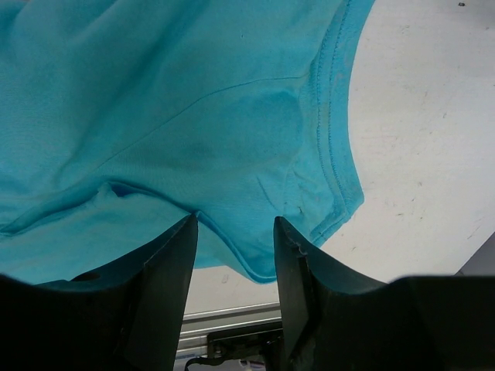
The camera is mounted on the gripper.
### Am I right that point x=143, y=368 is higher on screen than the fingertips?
No.

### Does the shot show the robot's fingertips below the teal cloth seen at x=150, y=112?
Yes.

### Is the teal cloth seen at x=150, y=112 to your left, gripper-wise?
Yes.

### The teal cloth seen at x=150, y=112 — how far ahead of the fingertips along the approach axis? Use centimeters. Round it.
About 5 cm.

